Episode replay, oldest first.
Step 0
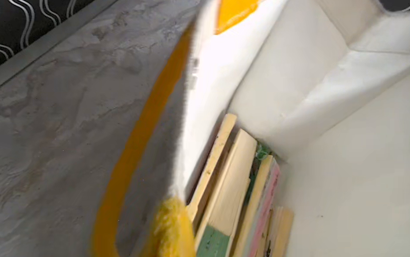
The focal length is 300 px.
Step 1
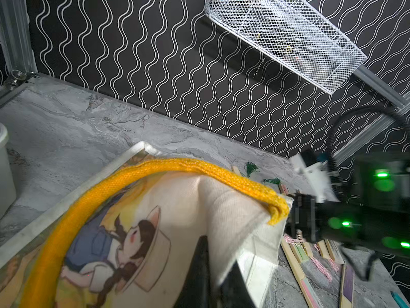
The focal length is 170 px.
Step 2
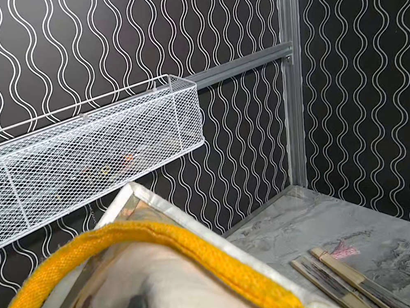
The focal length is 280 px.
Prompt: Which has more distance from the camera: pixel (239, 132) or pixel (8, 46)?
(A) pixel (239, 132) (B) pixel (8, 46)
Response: (A)

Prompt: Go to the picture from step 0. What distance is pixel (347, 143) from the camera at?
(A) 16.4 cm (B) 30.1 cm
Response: (B)

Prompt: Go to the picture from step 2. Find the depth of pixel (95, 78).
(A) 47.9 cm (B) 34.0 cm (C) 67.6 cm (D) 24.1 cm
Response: (A)

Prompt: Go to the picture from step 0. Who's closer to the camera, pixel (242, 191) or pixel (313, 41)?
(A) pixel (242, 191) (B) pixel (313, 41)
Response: (B)

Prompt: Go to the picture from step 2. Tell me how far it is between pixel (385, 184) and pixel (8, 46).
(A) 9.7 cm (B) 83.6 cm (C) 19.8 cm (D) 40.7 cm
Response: (B)

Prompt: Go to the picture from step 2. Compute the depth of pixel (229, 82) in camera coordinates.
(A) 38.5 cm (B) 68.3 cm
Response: (B)

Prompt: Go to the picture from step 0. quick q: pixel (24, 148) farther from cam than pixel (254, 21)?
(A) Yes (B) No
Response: (A)

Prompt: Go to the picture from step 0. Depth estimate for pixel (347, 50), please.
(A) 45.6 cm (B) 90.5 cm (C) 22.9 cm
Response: (C)

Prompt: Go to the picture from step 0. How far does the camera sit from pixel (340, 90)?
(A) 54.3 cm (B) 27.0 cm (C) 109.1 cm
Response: (B)

